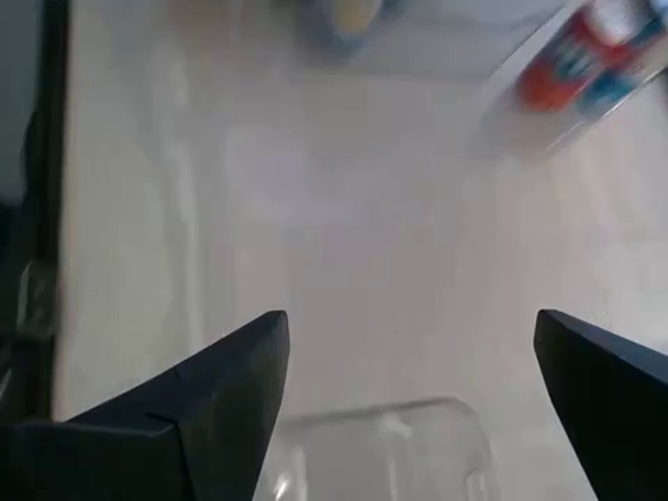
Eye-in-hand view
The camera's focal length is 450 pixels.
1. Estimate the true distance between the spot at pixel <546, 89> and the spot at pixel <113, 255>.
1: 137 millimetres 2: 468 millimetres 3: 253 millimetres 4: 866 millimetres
2: 468 millimetres
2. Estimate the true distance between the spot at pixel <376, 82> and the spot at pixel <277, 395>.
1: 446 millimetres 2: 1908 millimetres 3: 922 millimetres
1: 446 millimetres
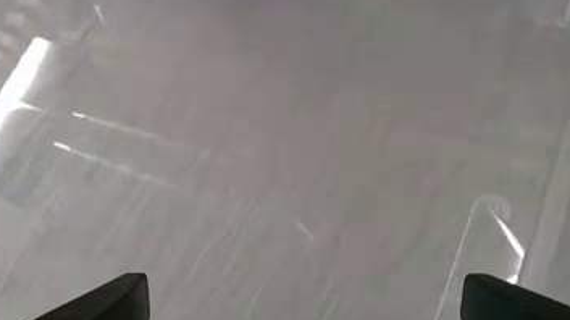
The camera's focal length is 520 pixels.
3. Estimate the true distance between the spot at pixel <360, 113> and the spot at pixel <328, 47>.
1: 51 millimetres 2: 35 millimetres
1: 51 millimetres
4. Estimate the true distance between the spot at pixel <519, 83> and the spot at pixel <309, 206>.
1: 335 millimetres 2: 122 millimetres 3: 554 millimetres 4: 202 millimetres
2: 122 millimetres
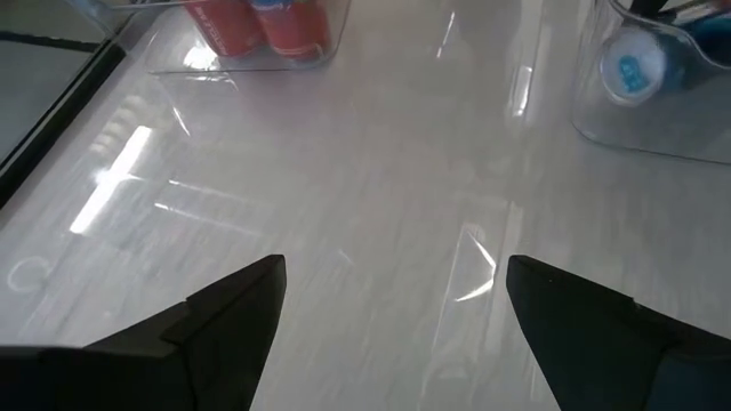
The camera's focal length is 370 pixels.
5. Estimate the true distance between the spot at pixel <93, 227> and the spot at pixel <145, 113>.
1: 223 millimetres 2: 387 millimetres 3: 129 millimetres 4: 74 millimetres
3: 129 millimetres
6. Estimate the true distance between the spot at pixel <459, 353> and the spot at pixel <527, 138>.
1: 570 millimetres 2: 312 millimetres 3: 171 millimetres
3: 171 millimetres
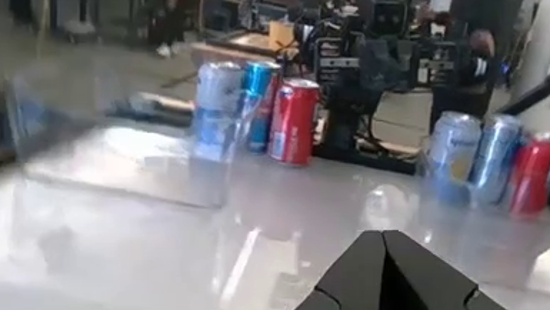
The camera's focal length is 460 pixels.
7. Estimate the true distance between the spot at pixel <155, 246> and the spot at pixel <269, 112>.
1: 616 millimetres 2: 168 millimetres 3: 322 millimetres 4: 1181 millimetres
3: 322 millimetres
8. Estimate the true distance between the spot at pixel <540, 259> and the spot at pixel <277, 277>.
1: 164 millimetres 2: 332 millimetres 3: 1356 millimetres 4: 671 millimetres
2: 332 millimetres
